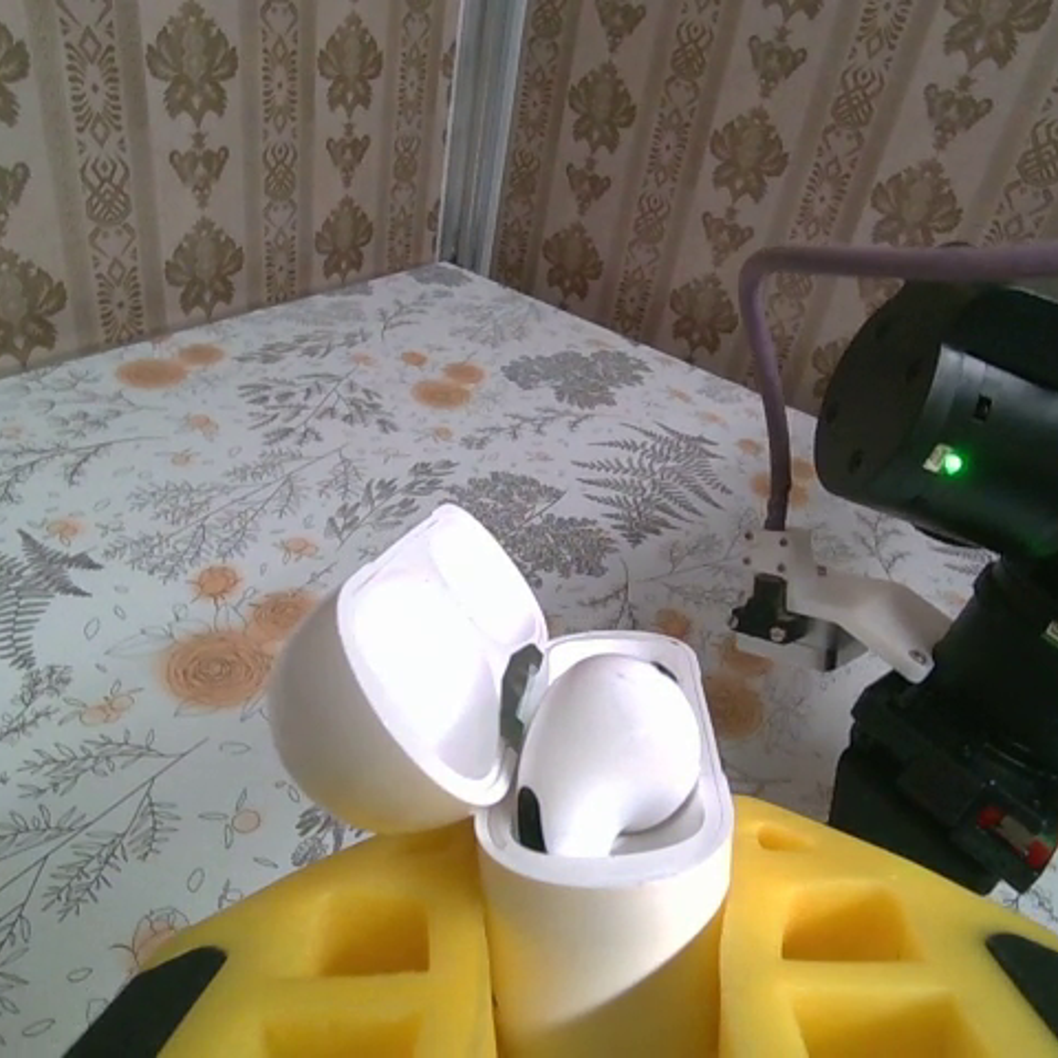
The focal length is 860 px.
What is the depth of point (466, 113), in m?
0.780
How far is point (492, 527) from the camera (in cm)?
47.5
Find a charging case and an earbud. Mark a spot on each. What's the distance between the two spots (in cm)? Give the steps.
Charging case: at (386, 684), depth: about 6.4 cm
Earbud: at (611, 750), depth: about 6.8 cm
Gap in the image plane: about 1.8 cm
Depth gap = 6.8 - 6.4 = 0.4 cm
Distance = sqrt(gap in the image plane^2 + depth gap^2) = sqrt(1.8^2 + 0.4^2) = 1.8 cm
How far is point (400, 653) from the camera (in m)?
0.068
